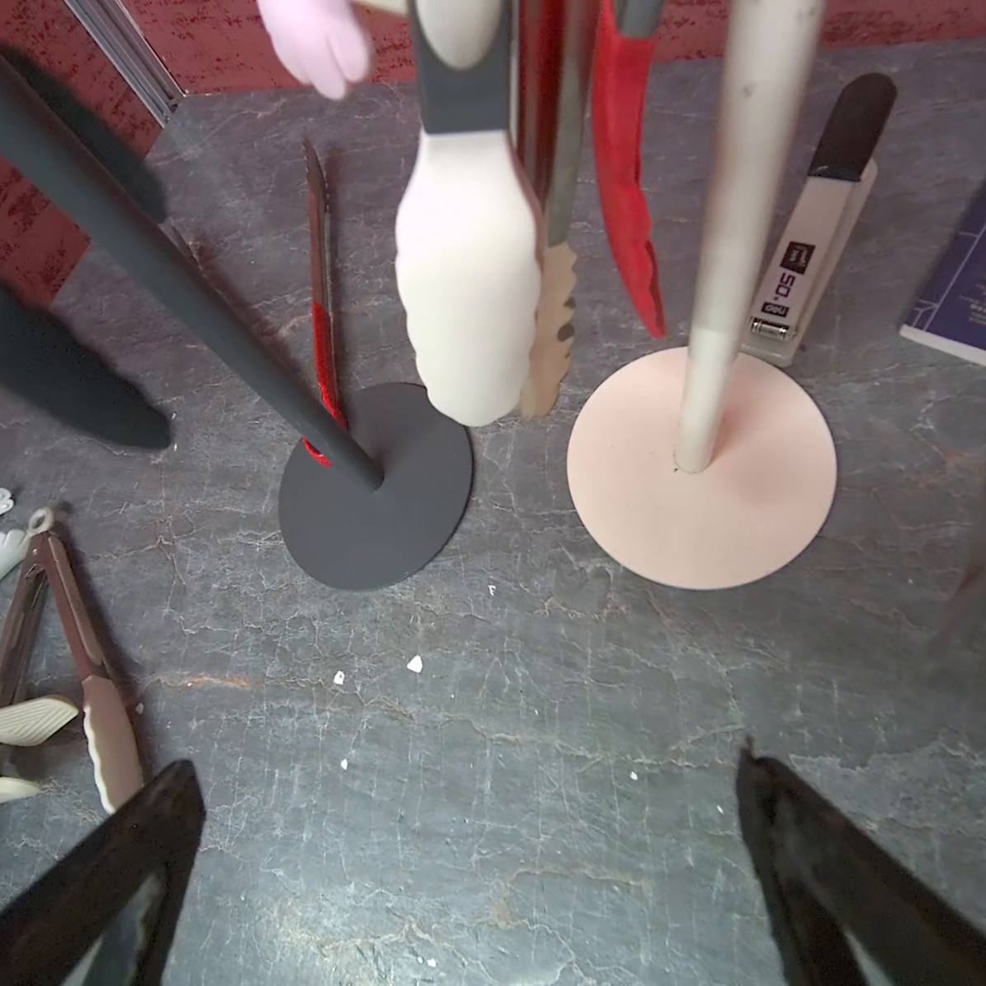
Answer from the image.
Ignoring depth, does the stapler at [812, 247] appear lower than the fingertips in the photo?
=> Nope.
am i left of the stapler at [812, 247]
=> Yep
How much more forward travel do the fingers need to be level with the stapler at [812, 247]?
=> Close to 26.0 cm.
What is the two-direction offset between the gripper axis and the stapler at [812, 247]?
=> It's 18.6 cm right and 6.0 cm up in the gripper's frame.
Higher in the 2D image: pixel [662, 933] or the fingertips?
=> The fingertips are higher in the 2D image.
